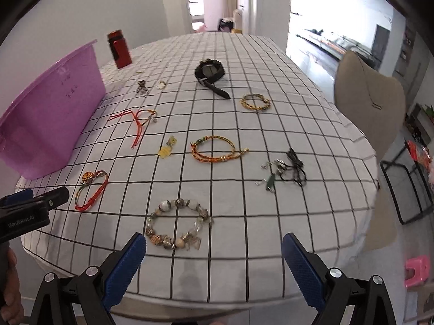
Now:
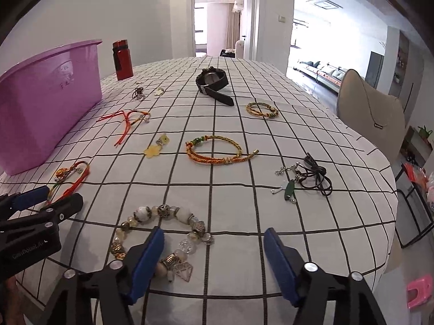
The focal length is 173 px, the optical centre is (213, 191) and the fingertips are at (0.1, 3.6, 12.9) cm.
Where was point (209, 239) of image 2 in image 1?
[210, 221]
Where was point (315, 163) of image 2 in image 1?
[296, 157]
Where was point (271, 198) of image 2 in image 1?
[255, 189]
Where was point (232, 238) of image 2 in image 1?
[227, 220]
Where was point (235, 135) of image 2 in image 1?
[231, 132]
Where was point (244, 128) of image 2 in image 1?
[238, 124]
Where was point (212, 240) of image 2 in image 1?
[213, 221]
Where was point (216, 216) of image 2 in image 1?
[215, 204]
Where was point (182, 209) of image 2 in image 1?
[192, 201]
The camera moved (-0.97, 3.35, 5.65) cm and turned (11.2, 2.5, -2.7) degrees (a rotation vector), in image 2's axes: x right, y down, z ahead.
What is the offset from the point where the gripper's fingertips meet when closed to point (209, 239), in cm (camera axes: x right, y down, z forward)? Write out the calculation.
In image 1: (210, 221)
Lens distortion: small
Without the rotation = (210, 221) rotated by (-11.2, -2.5, 2.7) degrees = (200, 257)
Parallax in y = 257 - 239 = 18 px
Pixels from centre = 257 - 191 = 66 px
Depth = (focal length * move down - pixels from centre * move ahead) / parallax = (173 * 3.35 - 66 * 5.65) / 18 = (579.55 - 372.9) / 18 = 206.65 / 18 = 11.5 cm
Right of the camera = (x - centre x) * depth / focal length = (209 - 213) * 11.5 / 173 = -0.3 cm
Down from the camera = (y - centre y) * depth / focal length = (239 - 191) * 11.5 / 173 = 3.2 cm
Offset = (right, down, depth) - fingertips = (-0.3, 3.2, 11.5) - (0.1, 3.6, 12.9) = (-0.4, -0.4, -1.4) cm
Between the fingers? yes
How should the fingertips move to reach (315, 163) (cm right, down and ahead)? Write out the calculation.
In image 1: (296, 157)
Lens distortion: large, but it mostly cancels out here
Without the rotation = (296, 157) rotated by (-11.2, -2.5, 2.7) degrees = (286, 195)
Parallax in y = 195 - 163 = 32 px
Pixels from centre = 195 - 191 = 4 px
Depth = (focal length * move down - pixels from centre * move ahead) / parallax = (173 * 3.35 - 4 * 5.65) / 32 = (579.55 - 22.6) / 32 = 556.95 / 32 = 17.4 cm
Right of the camera ~ 11.8 cm
Down from the camera ~ -3.3 cm
Offset = (right, down, depth) - fingertips = (11.8, -3.3, 17.4) - (0.1, 3.6, 12.9) = (11.7, -6.9, 4.5) cm
Between the fingers? no
